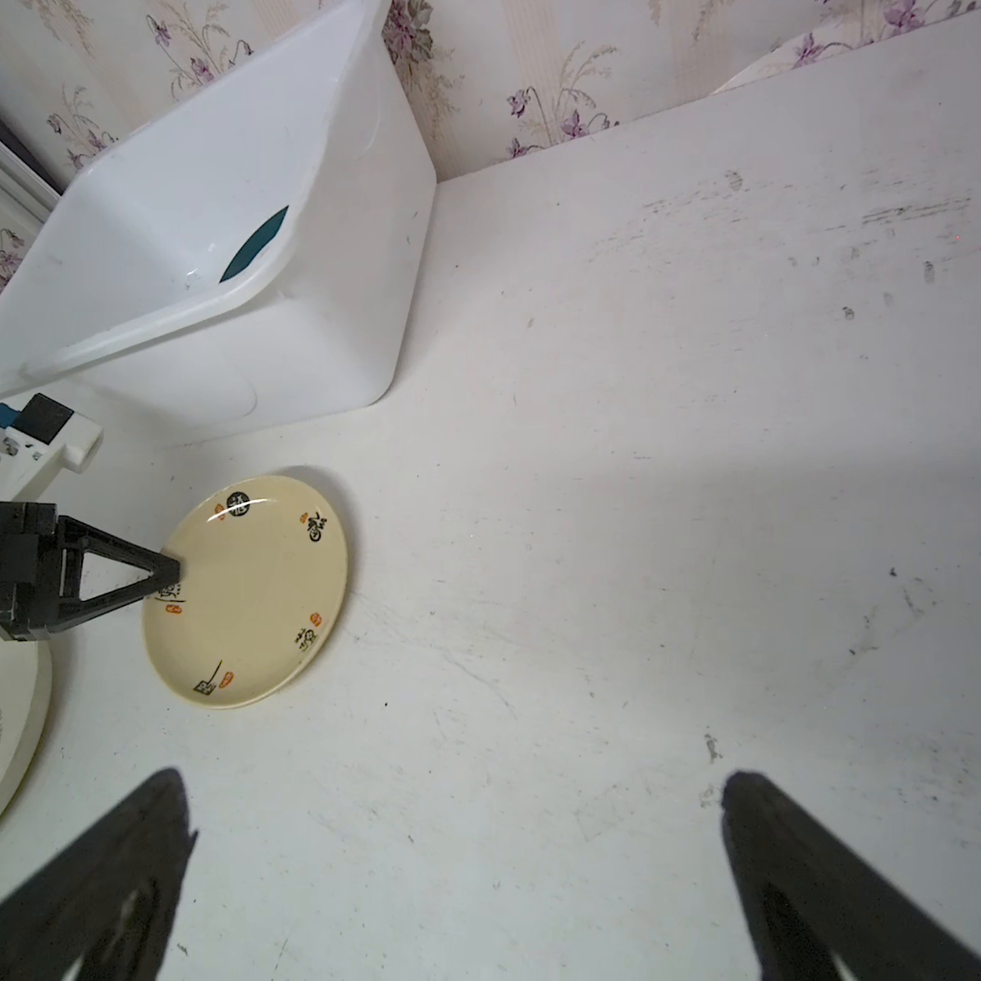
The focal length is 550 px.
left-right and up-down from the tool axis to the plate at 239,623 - 0.149 m to the left, then 0.171 m down
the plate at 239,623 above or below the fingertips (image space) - above
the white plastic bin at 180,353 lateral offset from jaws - 0.187 m to the left
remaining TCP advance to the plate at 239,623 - 0.248 m
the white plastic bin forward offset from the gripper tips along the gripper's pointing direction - 0.316 m
